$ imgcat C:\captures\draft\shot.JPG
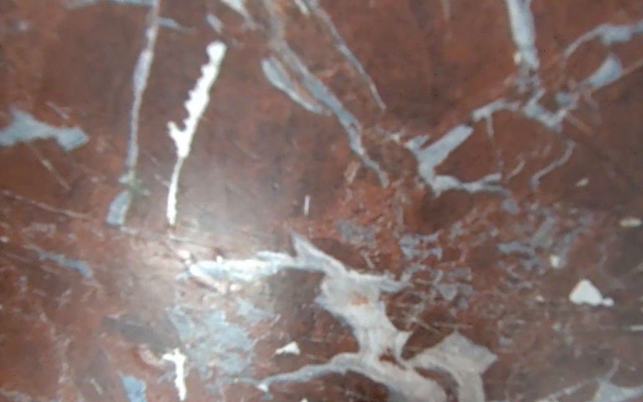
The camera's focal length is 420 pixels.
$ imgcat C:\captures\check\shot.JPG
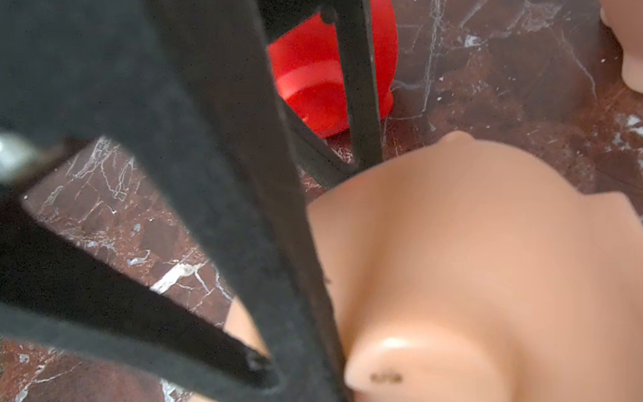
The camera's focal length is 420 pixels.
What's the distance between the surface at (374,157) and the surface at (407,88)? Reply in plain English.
That's roughly 13.2 cm.
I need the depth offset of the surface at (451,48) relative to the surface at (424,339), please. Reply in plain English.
The surface at (451,48) is 20.1 cm farther back.
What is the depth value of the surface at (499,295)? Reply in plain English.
Roughly 7.0 cm.
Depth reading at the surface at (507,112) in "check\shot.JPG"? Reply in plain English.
Close to 22.3 cm.
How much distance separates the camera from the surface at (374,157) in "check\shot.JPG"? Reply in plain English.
I'd say 14.6 cm.
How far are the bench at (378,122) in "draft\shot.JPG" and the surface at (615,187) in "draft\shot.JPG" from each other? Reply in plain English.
Roughly 4.4 cm.
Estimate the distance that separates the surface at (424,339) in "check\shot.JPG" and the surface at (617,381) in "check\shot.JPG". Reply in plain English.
~4.1 cm
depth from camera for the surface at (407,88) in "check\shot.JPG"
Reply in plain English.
It's roughly 26.3 cm from the lens.
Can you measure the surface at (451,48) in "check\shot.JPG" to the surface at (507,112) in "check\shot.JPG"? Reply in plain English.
~6.6 cm
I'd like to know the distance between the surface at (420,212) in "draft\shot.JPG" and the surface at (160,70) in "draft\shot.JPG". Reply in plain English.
Approximately 5.0 cm.
